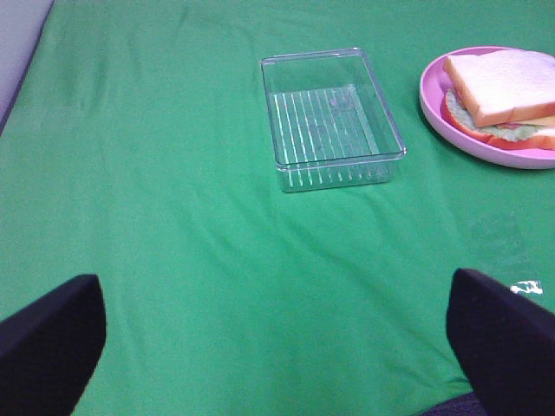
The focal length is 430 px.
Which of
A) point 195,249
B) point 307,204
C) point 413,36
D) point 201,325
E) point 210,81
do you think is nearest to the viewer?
point 201,325

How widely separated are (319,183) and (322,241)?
7.0 centimetres

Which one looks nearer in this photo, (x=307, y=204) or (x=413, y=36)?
(x=307, y=204)

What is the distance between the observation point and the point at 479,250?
41.1 centimetres

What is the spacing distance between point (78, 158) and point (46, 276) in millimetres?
155

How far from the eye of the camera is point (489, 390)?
0.336ft

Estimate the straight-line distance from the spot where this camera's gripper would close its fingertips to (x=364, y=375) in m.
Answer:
0.259

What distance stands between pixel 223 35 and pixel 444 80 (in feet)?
1.087

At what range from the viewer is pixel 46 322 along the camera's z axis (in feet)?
0.301

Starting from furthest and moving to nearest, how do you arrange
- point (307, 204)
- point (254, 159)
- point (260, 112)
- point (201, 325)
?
1. point (260, 112)
2. point (254, 159)
3. point (307, 204)
4. point (201, 325)

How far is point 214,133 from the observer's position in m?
0.525

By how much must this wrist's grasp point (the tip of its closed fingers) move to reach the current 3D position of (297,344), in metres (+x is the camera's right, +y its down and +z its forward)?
(0.018, 0.098, 0.238)

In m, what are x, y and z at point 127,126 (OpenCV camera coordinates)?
(-0.184, -0.077, 0.535)

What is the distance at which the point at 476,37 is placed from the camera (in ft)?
2.106

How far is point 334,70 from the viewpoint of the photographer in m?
0.560

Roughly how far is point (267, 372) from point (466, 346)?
0.263 meters

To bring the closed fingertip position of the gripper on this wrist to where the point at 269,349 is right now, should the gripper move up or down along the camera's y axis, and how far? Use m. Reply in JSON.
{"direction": "down", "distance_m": 0.102}

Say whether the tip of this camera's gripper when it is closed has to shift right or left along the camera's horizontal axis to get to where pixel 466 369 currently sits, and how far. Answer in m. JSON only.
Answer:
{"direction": "right", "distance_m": 0.050}

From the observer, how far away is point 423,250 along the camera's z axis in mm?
413

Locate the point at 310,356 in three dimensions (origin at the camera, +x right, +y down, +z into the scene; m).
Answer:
(0.028, 0.137, 0.352)

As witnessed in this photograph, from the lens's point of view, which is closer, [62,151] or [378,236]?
[378,236]

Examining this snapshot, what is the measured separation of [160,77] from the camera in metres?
0.599

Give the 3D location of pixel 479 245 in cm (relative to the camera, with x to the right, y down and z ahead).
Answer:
(19.5, 5.5, 41.5)

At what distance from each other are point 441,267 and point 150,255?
277mm

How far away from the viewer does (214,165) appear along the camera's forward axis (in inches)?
19.30

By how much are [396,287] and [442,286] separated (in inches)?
1.62

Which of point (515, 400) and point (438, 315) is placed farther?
point (438, 315)
